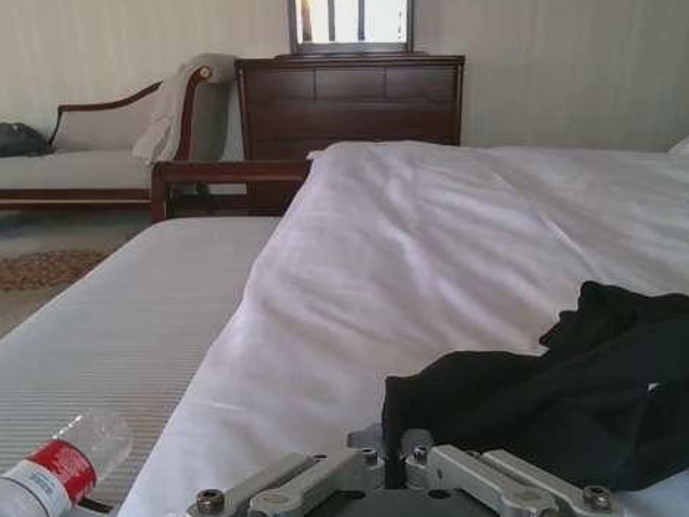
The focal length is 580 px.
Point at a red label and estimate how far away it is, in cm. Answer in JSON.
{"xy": [59, 457], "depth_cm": 52.3}
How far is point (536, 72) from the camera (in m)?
3.308
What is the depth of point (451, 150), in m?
1.460
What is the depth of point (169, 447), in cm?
34.5
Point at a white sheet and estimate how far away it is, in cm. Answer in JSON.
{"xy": [415, 251], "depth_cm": 69.8}
